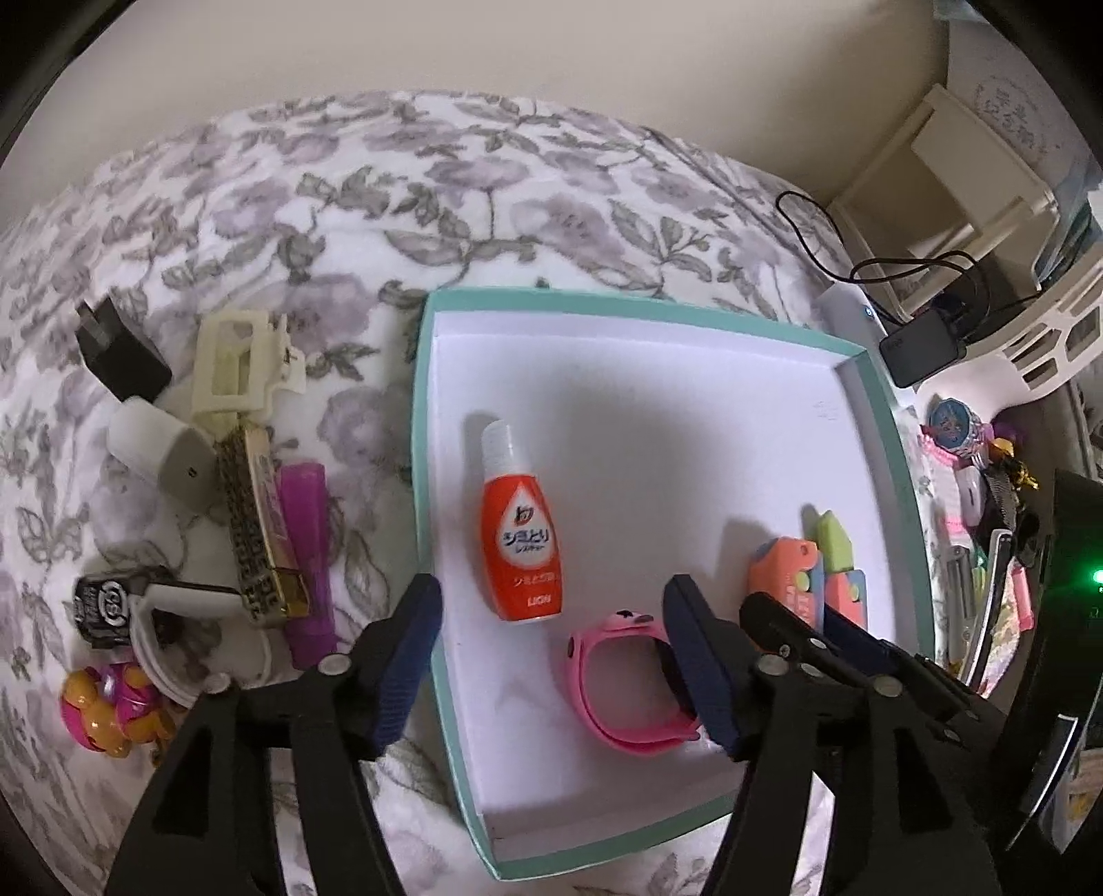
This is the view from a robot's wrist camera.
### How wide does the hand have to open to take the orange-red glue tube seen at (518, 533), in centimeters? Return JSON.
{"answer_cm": 2.5}

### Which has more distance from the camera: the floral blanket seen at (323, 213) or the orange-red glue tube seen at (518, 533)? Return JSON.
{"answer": "floral blanket"}

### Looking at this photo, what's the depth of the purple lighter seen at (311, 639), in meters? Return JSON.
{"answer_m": 0.129}

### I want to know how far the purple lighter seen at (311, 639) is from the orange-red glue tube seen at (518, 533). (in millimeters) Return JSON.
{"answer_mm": 87}

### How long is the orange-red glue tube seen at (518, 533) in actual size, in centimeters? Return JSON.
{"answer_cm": 7.6}

